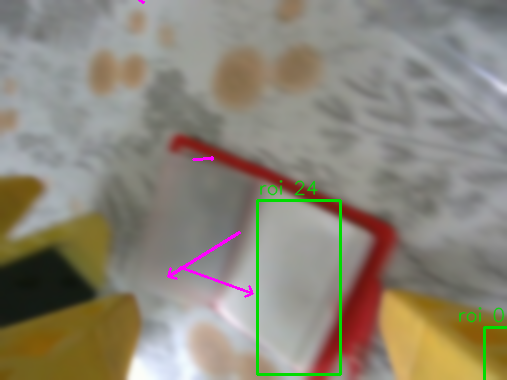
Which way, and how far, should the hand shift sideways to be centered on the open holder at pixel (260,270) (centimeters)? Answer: 0.3cm to the right
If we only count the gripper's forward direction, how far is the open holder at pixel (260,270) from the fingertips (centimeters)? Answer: 9.2cm
